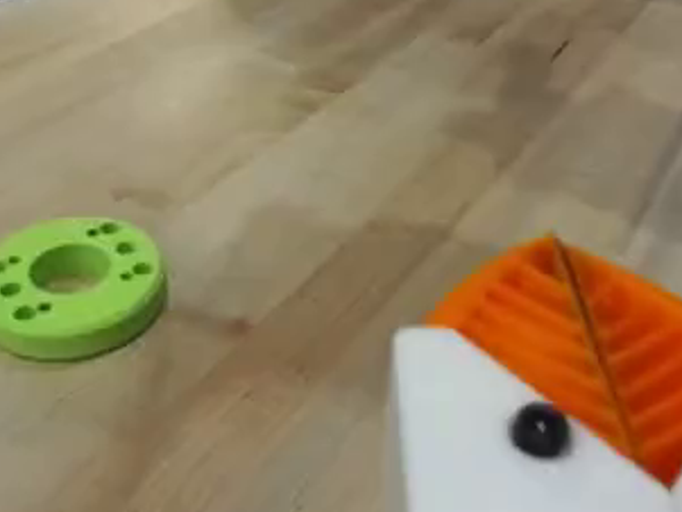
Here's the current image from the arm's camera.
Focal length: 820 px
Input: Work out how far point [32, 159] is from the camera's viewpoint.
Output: 0.508 m
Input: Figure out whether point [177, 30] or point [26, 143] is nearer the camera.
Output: point [26, 143]
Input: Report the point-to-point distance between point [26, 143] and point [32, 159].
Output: 0.020 m
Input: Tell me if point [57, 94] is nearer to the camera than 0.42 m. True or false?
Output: false
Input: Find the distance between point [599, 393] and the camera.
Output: 0.129 m
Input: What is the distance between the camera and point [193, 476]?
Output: 0.337 m
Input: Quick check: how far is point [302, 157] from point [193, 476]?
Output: 0.246 m
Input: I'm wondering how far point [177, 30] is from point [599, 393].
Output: 0.599 m
